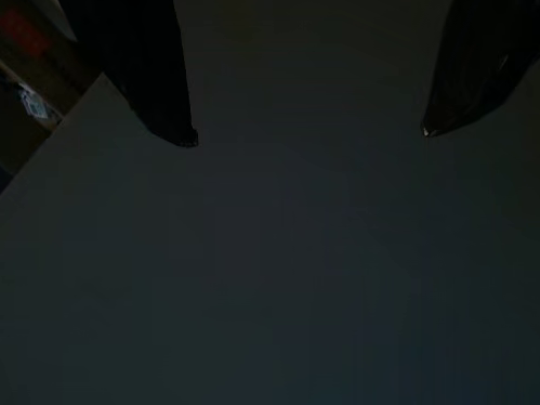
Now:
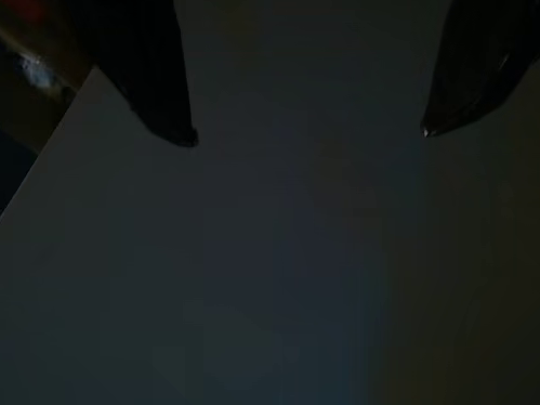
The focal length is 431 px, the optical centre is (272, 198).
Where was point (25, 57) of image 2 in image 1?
[24, 88]
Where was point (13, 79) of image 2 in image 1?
[10, 109]
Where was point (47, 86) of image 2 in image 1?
[43, 117]
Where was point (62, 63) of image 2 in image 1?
[60, 97]
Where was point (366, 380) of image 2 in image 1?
out of view
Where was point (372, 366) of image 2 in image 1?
out of view
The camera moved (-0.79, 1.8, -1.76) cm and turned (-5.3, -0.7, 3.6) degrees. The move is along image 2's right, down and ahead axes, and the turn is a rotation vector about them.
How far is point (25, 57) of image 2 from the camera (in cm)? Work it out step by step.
In image 1: (24, 88)
Lens distortion: small
Without the rotation = (24, 88) rotated by (5.3, 0.7, -3.6) degrees = (17, 62)
Disparity in x = 17 - 25 = -8 px, too small to triangulate
Estimated depth: about 97.6 cm
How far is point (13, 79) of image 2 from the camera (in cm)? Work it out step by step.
In image 1: (10, 109)
Lens distortion: small
Without the rotation = (10, 109) rotated by (5.3, 0.7, -3.6) degrees = (5, 84)
Disparity in x = 5 - 13 = -8 px, too small to triangulate
Estimated depth: about 99.6 cm
